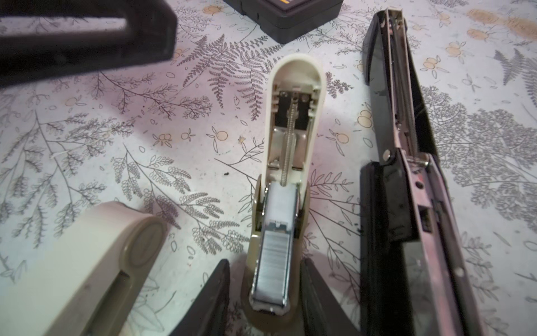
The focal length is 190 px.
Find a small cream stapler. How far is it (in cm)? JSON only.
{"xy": [75, 293], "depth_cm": 6.7}
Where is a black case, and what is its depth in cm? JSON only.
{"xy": [284, 20], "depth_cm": 17.1}
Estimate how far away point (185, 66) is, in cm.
17.6
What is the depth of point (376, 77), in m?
0.143
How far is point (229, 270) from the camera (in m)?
0.093
